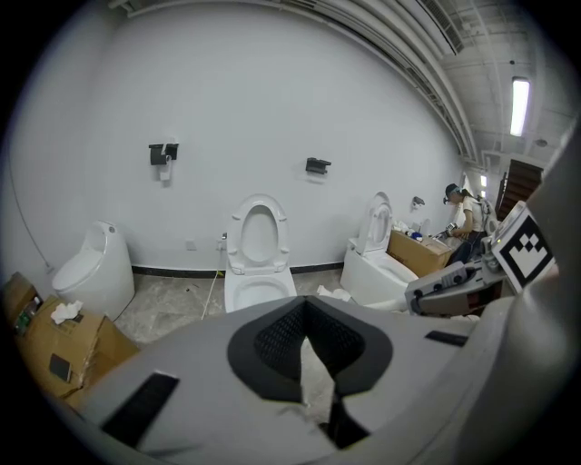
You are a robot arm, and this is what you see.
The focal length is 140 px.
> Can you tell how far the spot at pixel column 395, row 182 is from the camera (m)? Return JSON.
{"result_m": 1.35}
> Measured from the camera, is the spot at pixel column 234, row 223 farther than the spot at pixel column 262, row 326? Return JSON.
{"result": true}
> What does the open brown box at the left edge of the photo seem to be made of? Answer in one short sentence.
It seems to be made of cardboard.
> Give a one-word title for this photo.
Toilets
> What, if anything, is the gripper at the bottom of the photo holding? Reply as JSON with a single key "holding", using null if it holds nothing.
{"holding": null}
